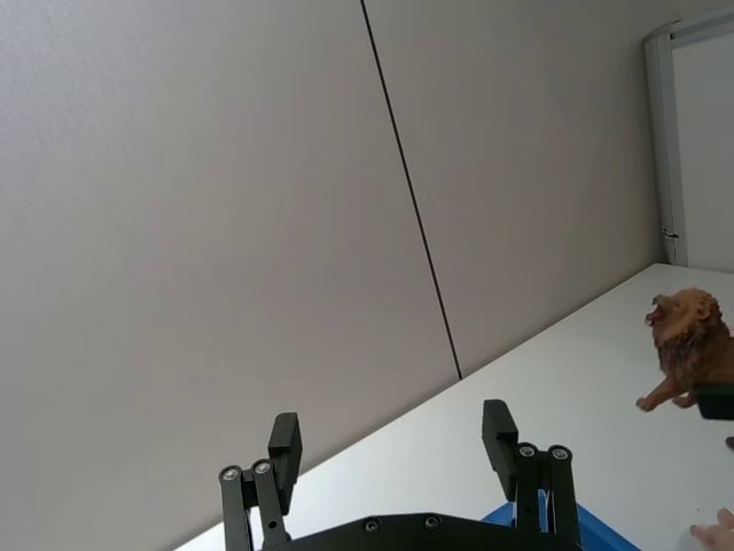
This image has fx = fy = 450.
Prompt: Find the real distance, not the image one, between the surface at (x=411, y=158) and the surface at (x=118, y=295).
(A) 34 centimeters
(B) 54 centimeters
Response: A

Prompt: Depth estimate for the surface at (x=176, y=524), please.
(A) 130 centimeters
(B) 79 centimeters
(C) 48 centimeters
Response: C

Prompt: How far from the camera would you say the surface at (x=289, y=28) is?
(A) 45 centimeters
(B) 82 centimeters
(C) 14 centimeters
(D) 25 centimeters
Response: A

Prompt: Identify the one closer to the camera: the surface at (x=411, y=158) or the surface at (x=143, y=100).
(A) the surface at (x=143, y=100)
(B) the surface at (x=411, y=158)
Response: A

Prompt: Need depth of the surface at (x=202, y=146) from the camera.
(A) 44 centimeters
(B) 22 centimeters
Response: A

Prompt: does the surface at (x=173, y=421) exceed 30 centimeters in distance from the camera
(A) Yes
(B) No
Response: A

Prompt: How far from the camera would you say the surface at (x=118, y=295) is?
(A) 20 centimeters
(B) 42 centimeters
Response: B

